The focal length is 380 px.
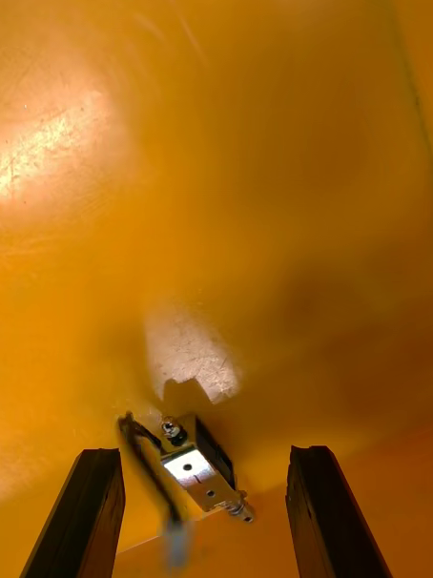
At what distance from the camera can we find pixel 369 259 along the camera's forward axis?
0.363 feet

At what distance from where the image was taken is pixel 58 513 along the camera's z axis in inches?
3.31

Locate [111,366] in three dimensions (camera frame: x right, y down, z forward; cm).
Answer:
(-3.4, 2.5, 11.9)

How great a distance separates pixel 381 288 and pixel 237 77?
73 millimetres

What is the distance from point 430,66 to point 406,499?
131 millimetres

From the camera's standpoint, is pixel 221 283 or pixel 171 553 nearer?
pixel 221 283

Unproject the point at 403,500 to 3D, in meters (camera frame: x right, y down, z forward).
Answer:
(0.063, 0.072, 0.128)

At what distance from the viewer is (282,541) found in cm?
13.7

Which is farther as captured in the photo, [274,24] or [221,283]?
[221,283]

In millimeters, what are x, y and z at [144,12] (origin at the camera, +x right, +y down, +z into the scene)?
(-16, -61, 80)

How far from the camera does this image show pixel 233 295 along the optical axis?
0.367 feet

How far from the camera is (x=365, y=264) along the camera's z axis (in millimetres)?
111

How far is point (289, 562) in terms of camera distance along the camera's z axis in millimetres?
130

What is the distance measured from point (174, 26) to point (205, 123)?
0.84 inches

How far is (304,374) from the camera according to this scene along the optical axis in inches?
4.99

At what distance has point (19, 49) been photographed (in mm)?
81

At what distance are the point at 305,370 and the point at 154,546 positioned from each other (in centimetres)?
10.3

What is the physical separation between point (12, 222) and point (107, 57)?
48 millimetres

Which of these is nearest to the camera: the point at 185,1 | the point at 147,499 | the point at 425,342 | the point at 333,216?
the point at 185,1

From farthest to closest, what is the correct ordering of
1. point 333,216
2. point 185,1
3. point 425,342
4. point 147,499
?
point 147,499, point 425,342, point 333,216, point 185,1

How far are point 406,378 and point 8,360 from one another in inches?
5.20

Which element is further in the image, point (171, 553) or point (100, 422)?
point (171, 553)

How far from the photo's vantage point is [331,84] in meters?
0.090
